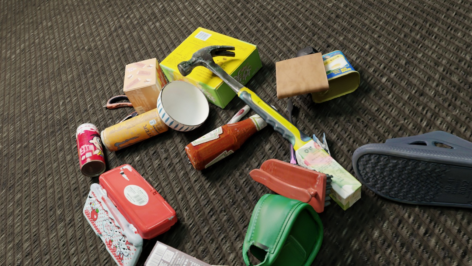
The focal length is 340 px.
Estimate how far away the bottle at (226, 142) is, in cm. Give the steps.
Endpoints: (189, 160), (263, 119)
True size: about 17.4 cm
Apparent size = sqrt((263 - 189)^2 + (160 - 119)^2) = 85 px
Depth = focal length * true size / apparent size = 340 * 17.4 / 85 = 69.6 cm
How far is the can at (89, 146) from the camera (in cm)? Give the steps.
Endpoints: (86, 123), (94, 176)
True size: about 12.7 cm
Apparent size = sqrt((94 - 86)^2 + (176 - 123)^2) = 54 px
Depth = focal length * true size / apparent size = 340 * 12.7 / 54 = 80.0 cm
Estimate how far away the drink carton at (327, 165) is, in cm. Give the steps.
Endpoints: (301, 146), (356, 201)
True size: about 13.5 cm
Apparent size = sqrt((356 - 301)^2 + (201 - 146)^2) = 78 px
Depth = focal length * true size / apparent size = 340 * 13.5 / 78 = 58.8 cm
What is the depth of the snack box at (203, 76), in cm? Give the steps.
Endpoints: (179, 45), (248, 82)
True size: about 19.5 cm
Apparent size = sqrt((248 - 179)^2 + (82 - 45)^2) = 78 px
Depth = focal length * true size / apparent size = 340 * 19.5 / 78 = 85.0 cm
